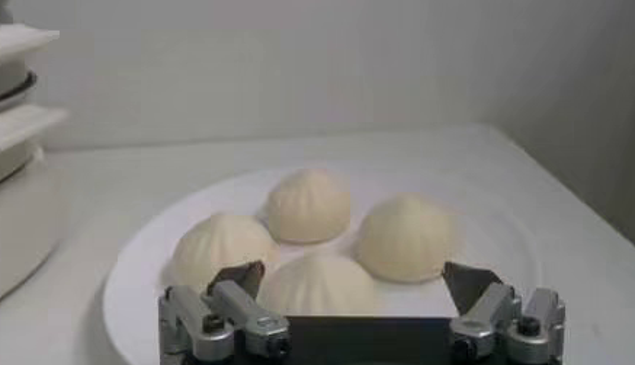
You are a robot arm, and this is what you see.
1. how far away is the plate at x=411, y=300 from the camera in this shot
In inches, please.
It's 13.3 inches away.
2. how far away is the point at x=191, y=119 from the camera in this shot
In inches, please.
It's 26.5 inches away.
3. how far away is the point at x=461, y=79 from the camera in this shot
In inches, please.
It's 25.7 inches away.
4. how far away is the point at x=362, y=256 from the camera in this shot
In inches, please.
It's 14.4 inches away.
5. how far away is the point at x=311, y=157 from the camera in this shot
In inches, please.
It's 23.9 inches away.
6. how far away is the point at x=395, y=50 from the camera in this shot
In inches, please.
It's 25.0 inches away.
7. The point at x=432, y=146 vs the point at x=3, y=311: is the first one nearer the camera?
no
